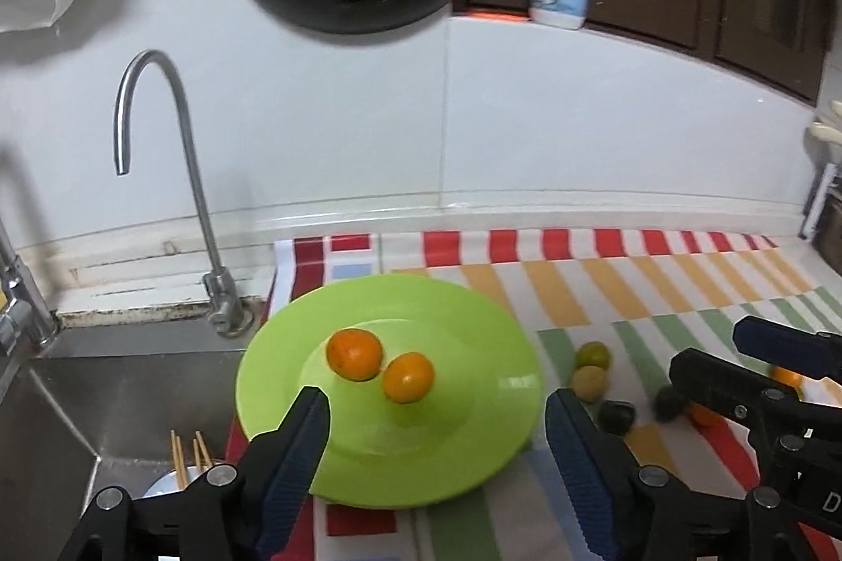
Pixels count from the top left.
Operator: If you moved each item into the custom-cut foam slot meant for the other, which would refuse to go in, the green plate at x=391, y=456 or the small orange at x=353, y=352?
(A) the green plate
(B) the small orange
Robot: A
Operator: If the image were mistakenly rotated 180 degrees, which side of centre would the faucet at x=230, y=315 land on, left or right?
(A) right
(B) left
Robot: A
